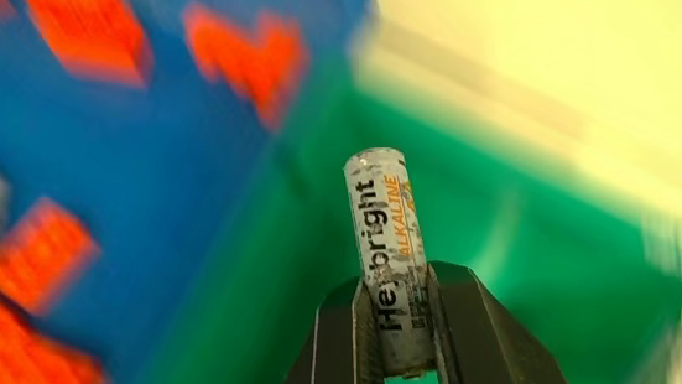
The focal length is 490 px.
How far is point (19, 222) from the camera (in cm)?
17.5
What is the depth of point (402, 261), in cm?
9.5
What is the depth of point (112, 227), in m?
0.18
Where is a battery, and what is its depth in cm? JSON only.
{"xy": [390, 243], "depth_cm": 9.6}
